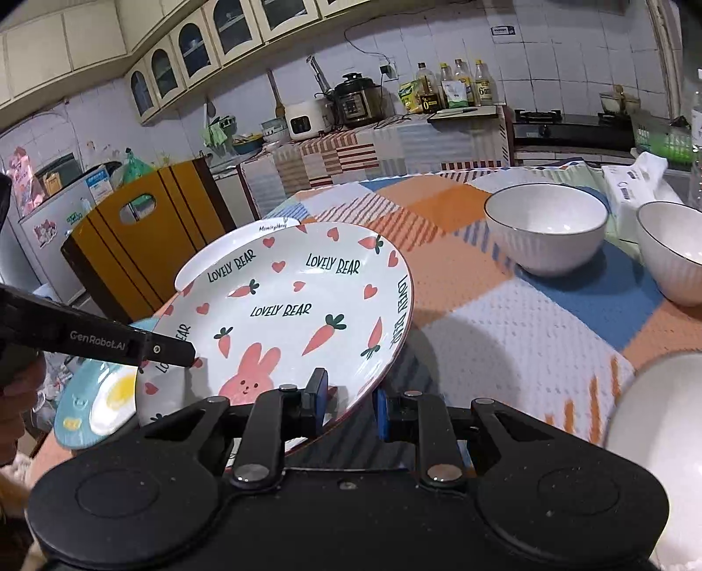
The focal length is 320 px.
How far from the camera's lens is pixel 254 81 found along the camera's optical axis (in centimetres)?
169.3

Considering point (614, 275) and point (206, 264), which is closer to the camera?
point (614, 275)

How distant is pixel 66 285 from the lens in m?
0.985

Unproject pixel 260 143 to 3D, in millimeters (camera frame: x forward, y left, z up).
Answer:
(1813, 533, 1007)

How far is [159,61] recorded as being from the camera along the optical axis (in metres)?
1.516

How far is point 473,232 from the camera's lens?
365 mm

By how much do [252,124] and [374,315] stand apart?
2220 millimetres

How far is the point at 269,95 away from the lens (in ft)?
5.672

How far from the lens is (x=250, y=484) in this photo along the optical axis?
5.3 centimetres

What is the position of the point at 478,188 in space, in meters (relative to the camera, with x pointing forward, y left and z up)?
(0.469, -0.210, 0.187)

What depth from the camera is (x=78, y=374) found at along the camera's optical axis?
12.59 inches

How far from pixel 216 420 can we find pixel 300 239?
0.188 meters

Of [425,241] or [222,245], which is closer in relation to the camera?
[425,241]

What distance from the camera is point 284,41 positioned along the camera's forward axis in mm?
1315

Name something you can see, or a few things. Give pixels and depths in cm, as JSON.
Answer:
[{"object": "patchwork table", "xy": [505, 316], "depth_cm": 24.4}]

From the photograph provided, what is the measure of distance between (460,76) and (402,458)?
170.1cm

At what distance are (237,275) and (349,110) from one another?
1503mm

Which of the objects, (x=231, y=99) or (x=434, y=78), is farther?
(x=231, y=99)
